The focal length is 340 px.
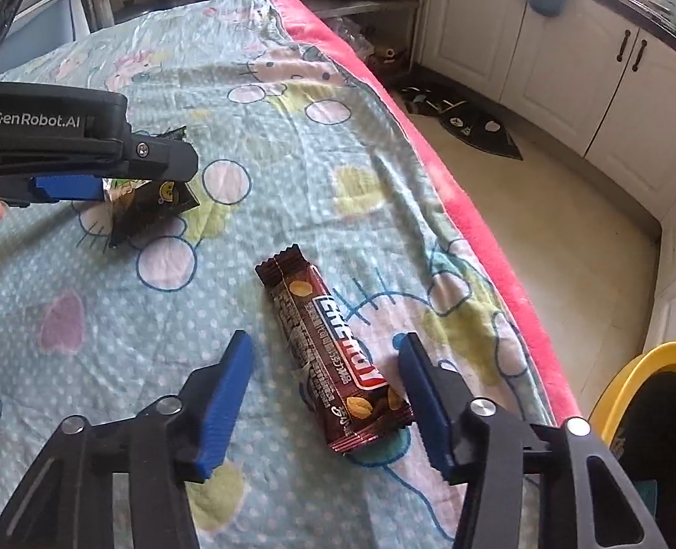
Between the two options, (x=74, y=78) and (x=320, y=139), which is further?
(x=74, y=78)

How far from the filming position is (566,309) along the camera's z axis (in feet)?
2.561

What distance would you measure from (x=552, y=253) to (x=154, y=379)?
1.055m

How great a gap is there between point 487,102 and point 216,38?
126.2 cm

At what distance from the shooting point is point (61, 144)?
66mm

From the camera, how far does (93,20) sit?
18.98 inches

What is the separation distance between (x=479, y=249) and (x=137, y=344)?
6.27 inches

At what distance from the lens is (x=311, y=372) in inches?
4.43

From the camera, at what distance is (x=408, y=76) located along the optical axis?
4.337 feet

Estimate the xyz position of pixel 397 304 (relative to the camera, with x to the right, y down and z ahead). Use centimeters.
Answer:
(2.4, 1.2, 13.8)

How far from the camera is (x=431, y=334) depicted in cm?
13.0

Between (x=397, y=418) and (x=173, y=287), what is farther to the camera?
(x=173, y=287)

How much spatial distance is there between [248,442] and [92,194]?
6.27 inches

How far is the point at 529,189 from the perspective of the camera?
1.028m

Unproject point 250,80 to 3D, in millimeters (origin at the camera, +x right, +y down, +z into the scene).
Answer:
(-69, -153, 233)

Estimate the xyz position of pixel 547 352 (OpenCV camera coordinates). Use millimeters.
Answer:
(93, 36, 128)

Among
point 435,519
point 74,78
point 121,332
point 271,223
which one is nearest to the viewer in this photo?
point 435,519

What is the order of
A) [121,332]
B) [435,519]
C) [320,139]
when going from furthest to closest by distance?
[320,139]
[121,332]
[435,519]

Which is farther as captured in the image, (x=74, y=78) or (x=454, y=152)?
(x=454, y=152)

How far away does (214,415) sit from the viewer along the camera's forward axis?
77mm

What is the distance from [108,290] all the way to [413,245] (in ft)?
0.470

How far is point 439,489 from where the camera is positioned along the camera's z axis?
3.85 inches

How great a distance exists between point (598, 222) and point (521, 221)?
1.220 feet
